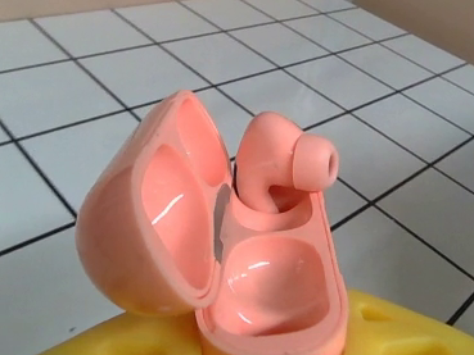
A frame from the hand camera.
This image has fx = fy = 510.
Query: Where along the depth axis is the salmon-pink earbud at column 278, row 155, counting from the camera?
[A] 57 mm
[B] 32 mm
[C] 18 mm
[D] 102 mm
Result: D
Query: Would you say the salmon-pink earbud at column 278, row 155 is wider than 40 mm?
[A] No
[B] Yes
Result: A
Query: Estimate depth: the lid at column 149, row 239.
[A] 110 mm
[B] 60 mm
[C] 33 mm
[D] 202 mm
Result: B
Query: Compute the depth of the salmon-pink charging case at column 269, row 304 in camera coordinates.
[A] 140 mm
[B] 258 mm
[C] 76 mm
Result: C
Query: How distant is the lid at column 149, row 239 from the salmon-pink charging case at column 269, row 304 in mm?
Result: 26 mm.
